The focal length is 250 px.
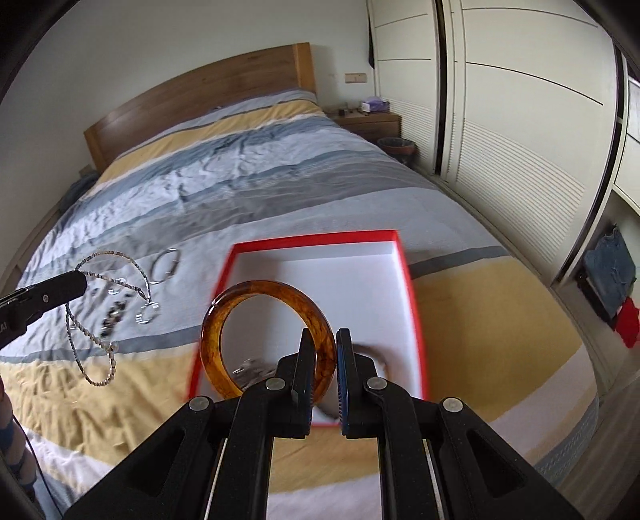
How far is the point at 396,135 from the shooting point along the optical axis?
1452 mm

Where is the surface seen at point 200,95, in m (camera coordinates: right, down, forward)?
(-0.858, -1.205, 1.197)

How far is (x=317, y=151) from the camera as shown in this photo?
625 millimetres

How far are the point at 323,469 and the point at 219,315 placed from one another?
149 mm

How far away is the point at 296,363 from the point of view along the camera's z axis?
89 mm

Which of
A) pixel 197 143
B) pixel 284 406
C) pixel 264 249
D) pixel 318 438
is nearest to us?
pixel 284 406

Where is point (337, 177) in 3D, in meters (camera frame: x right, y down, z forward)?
(0.023, -0.196, 0.483)

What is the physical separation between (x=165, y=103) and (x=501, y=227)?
7.072 feet

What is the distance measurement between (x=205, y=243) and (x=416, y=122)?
4.748 feet

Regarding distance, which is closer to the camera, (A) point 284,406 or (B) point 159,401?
(A) point 284,406

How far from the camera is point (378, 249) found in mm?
295

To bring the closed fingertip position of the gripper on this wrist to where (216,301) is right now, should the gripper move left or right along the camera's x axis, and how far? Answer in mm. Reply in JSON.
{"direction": "left", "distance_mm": 58}

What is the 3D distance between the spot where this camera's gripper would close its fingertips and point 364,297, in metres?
0.143

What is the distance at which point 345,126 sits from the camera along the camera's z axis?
1359mm

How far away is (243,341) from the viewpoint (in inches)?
9.70

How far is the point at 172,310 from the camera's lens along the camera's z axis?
0.926ft

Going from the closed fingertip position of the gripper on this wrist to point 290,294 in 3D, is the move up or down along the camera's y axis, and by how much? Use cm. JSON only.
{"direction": "up", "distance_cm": 2.6}

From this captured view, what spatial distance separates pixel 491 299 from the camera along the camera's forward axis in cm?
24.1

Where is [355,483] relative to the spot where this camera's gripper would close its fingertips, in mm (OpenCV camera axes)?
(22, 128, 10)

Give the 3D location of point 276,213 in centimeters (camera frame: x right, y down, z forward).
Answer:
(-8.4, -9.9, 40.1)

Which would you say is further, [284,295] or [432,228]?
[432,228]

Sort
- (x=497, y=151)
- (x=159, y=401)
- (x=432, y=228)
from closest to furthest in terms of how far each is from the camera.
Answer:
(x=159, y=401) < (x=432, y=228) < (x=497, y=151)

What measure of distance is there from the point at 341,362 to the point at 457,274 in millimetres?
237

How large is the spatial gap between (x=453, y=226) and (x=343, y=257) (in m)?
0.186

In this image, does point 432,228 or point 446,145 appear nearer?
point 432,228

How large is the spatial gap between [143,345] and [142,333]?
0.074 feet

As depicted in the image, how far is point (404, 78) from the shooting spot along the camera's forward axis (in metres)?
1.139
